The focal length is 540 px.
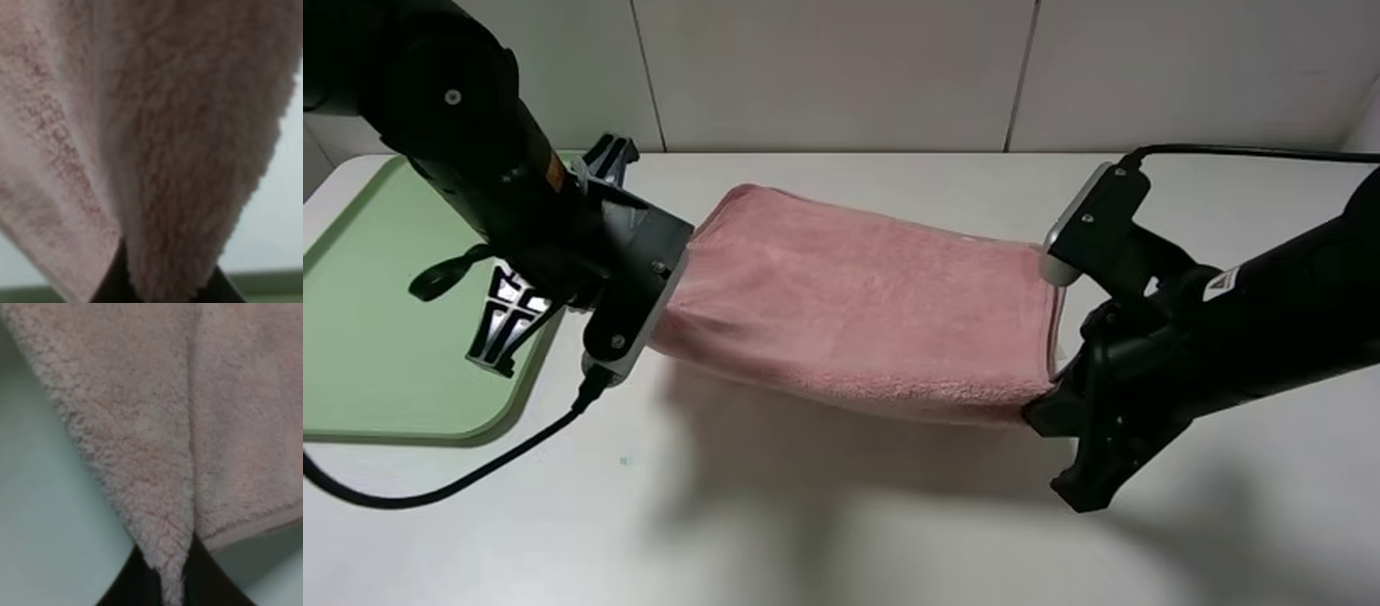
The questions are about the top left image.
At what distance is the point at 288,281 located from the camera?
9.38 inches

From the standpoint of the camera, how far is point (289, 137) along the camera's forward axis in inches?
8.07

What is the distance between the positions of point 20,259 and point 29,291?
0.072 feet

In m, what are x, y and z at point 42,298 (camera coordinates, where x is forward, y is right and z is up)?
(0.288, -0.058, -0.078)

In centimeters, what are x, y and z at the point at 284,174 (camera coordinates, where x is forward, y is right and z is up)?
(21.3, 5.2, -0.9)

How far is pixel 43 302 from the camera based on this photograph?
289 millimetres

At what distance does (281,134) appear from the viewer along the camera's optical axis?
203mm

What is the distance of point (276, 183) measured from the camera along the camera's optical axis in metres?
0.22

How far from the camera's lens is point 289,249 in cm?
23.1

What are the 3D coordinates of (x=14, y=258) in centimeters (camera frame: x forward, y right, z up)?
(27.9, -7.1, -5.5)

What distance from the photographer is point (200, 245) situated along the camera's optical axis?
0.355ft

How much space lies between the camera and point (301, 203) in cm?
21.7

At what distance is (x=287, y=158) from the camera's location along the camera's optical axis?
209mm
